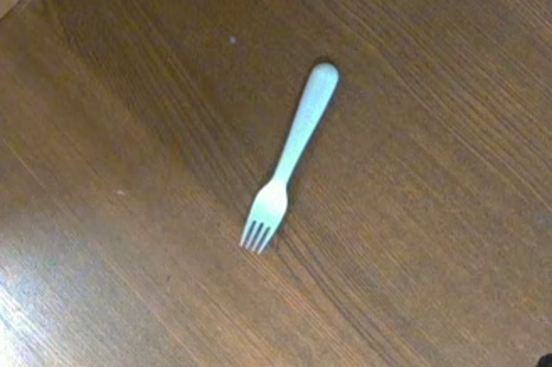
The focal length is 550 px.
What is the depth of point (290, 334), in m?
0.43
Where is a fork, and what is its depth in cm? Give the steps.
Location: (270, 201)
Edges: (250, 250), (332, 64)
Size in pixels = √((332 − 250)² + (250 − 64)²) = 203 px
Physical size ≈ 16.4 cm
Depth = focal length × physical size ÷ size in pixels = 550 × 16.4 ÷ 203 = 44.4 cm
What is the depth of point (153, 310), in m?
0.44
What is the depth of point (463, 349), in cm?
41.4
